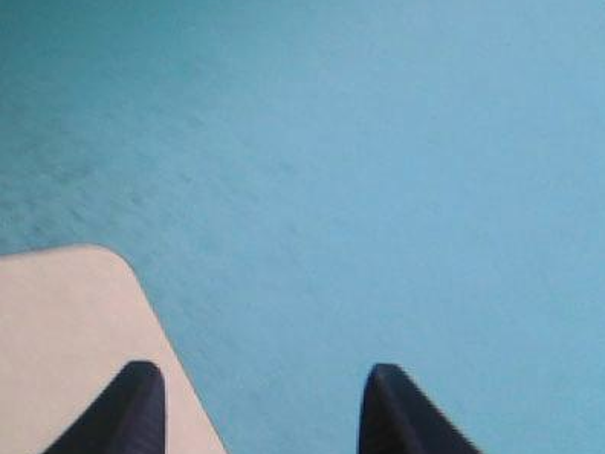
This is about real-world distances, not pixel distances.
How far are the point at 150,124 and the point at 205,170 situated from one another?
0.097 ft

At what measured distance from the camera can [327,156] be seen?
0.337 meters

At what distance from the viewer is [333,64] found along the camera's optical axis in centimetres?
34.0

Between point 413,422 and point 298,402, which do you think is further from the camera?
point 298,402

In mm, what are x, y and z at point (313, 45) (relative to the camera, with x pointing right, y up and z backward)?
(5, 81, -337)

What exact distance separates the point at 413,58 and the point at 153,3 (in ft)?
0.405

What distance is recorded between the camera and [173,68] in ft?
1.023

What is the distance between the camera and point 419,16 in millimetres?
359

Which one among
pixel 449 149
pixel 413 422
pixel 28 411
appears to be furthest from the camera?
pixel 449 149

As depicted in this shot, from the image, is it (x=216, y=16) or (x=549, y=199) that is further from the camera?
(x=549, y=199)

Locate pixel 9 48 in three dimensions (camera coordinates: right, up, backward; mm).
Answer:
(-114, 70, -289)

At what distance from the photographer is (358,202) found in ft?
1.119

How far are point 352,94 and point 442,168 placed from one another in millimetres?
56

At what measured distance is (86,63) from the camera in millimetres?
299

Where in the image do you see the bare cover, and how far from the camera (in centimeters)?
[28, 361], 28.3 centimeters

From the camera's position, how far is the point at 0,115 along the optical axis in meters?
0.285

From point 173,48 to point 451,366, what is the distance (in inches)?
7.45

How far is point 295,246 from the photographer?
1.077ft
